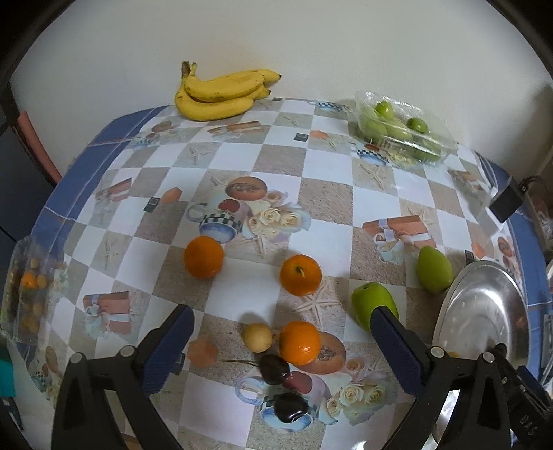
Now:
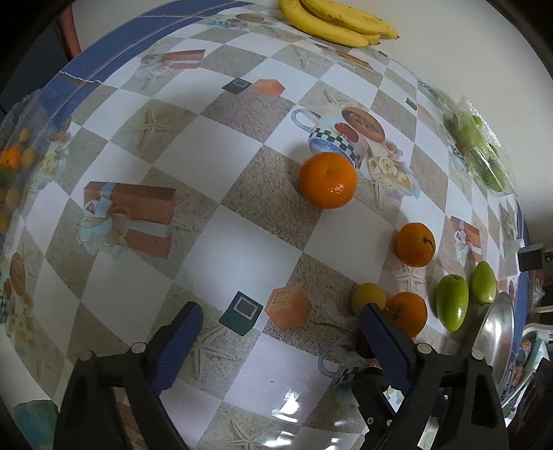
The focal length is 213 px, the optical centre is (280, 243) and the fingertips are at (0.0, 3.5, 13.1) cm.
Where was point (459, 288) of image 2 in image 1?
[366, 297]
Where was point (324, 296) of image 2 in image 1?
[226, 341]
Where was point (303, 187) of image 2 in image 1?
[189, 269]
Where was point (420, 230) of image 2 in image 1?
[292, 263]
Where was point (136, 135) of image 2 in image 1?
[102, 260]
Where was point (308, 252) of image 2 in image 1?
[207, 312]
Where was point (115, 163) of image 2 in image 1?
[96, 281]
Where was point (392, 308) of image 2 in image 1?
[281, 340]
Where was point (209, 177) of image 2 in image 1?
[144, 279]
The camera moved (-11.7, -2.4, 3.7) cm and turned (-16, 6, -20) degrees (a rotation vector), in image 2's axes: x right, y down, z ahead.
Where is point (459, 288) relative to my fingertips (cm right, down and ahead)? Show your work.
Match in image 1: (366, 297)
Lens distortion: too large to triangulate
Depth by eye ≈ 13.7 cm
Right of the camera ≈ 16.0 cm
Down from the camera ≈ 4.0 cm
From the fingertips = (right, down, depth) - fingertips = (16.0, 4.0, 13.7) - (0.0, 3.5, 13.1) = (16.0, 0.5, 0.6) cm
Would the fingertips close on that exact spot? no
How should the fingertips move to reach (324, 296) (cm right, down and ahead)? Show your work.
Match in image 1: (226, 341)
Lens distortion: too large to triangulate
Depth by eye ≈ 14.4 cm
Right of the camera ≈ 3.1 cm
Down from the camera ≈ 3.7 cm
From the fingertips = (right, down, depth) - fingertips = (3.1, 3.7, 14.4) - (0.0, 3.5, 13.1) = (3.1, 0.2, 1.3) cm
Would the fingertips close on that exact spot? maybe
